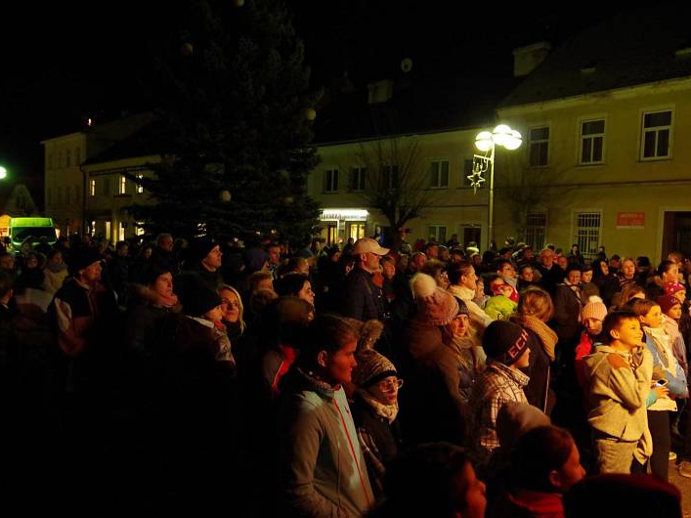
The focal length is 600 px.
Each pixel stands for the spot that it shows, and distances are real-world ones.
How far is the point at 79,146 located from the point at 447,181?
38.8m

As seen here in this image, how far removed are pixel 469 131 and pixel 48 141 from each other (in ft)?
157

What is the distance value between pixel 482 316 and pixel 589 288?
345cm

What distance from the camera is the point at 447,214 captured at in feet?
96.2

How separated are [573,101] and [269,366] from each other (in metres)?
23.4

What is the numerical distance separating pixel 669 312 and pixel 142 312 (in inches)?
211

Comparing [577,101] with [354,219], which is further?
[354,219]

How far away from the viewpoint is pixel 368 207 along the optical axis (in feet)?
106

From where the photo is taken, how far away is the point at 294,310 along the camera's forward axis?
352cm

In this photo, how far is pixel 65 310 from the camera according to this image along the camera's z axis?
5753mm

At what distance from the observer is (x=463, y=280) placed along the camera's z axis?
6.42m

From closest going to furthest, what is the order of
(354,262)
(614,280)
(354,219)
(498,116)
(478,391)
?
(478,391)
(354,262)
(614,280)
(498,116)
(354,219)

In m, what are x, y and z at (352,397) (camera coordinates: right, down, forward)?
(0.04, 0.81, 3.48)

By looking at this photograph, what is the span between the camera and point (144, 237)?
49.1 ft

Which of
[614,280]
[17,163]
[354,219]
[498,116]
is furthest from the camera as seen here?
[17,163]

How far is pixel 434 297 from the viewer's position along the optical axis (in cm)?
456

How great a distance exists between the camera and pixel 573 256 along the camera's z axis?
47.7 ft

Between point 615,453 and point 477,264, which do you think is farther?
point 477,264

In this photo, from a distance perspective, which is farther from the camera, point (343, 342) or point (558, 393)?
point (558, 393)

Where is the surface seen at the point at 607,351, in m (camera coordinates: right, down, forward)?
(1.90, 0.67, 4.35)

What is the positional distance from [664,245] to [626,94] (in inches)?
227

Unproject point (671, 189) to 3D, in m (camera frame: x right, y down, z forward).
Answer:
(11.73, -2.51, 21.58)

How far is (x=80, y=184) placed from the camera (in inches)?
2125
